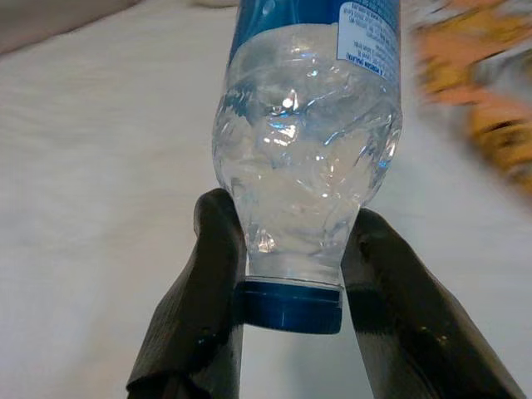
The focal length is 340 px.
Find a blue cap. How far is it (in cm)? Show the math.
Location: (288, 305)
Endpoints: (288, 330), (293, 283)
Apparent size = sqrt((293 - 288)^2 + (330 - 283)^2) = 47 px
Actual size: about 1.1 cm
Distance from the camera = focal length * actual size / apparent size = 340 * 1.1 / 47 = 8.0 cm
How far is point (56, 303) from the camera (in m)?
0.222
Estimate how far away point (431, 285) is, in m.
0.066
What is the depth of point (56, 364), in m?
0.193
